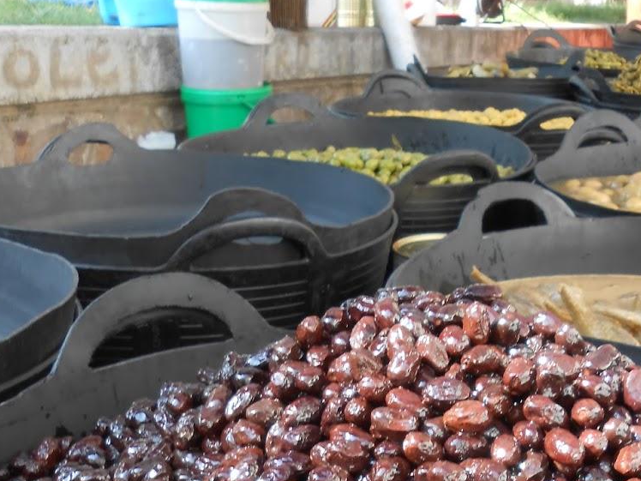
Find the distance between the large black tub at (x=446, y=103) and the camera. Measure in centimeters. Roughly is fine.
It's about 280 centimeters away.

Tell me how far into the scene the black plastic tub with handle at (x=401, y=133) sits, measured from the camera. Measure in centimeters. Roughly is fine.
245 centimeters, roughly.

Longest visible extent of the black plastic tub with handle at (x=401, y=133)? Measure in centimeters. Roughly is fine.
I'd put the black plastic tub with handle at (x=401, y=133) at 64 centimeters.

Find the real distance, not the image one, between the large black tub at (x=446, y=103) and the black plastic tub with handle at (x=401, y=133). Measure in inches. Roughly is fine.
15 inches or so.

